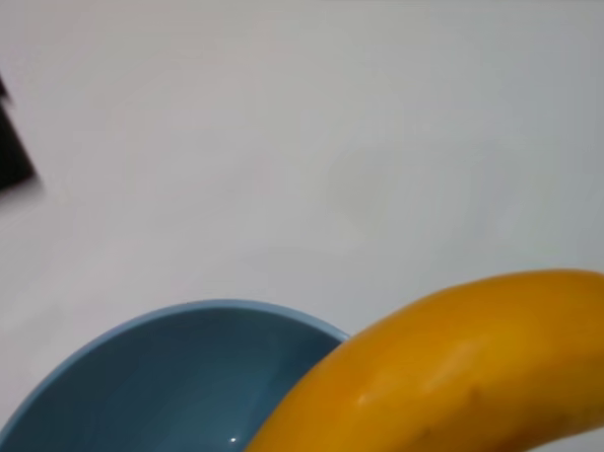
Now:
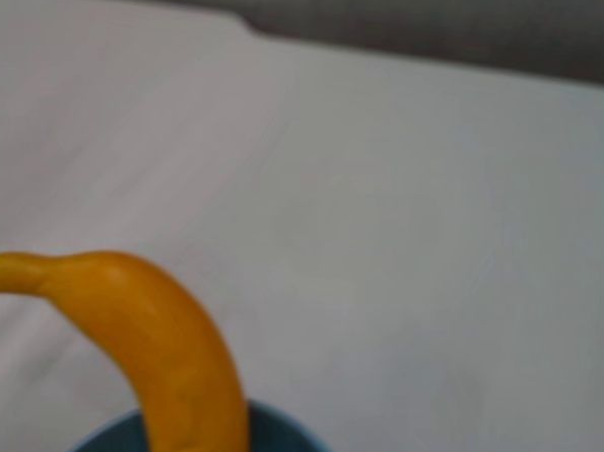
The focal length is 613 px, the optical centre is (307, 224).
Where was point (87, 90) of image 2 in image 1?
[131, 88]
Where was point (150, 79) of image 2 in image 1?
[196, 67]
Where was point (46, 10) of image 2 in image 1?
[76, 6]
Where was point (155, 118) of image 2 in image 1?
[208, 110]
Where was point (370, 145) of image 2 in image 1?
[457, 110]
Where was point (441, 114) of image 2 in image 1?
[539, 62]
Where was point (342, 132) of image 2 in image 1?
[422, 99]
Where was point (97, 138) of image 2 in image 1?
[149, 140]
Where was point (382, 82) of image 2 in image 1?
[461, 34]
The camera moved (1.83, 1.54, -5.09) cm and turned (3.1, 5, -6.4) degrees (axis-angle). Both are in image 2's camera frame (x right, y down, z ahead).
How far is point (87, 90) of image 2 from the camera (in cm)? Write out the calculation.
Match in image 1: (131, 88)
Lens distortion: small
With the camera's turn undone = (131, 88) rotated by (-3.1, -5, 6.4) degrees = (89, 97)
Shift in y = 97 - 90 = 7 px, too small to triangulate
Estimated depth ~ 47.3 cm
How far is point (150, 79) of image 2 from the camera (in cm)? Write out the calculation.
Match in image 1: (196, 67)
Lens distortion: small
With the camera's turn undone = (196, 67) rotated by (-3.1, -5, 6.4) degrees = (158, 85)
Shift in x = 158 - 150 = 8 px, too small to triangulate
Estimated depth ~ 47.4 cm
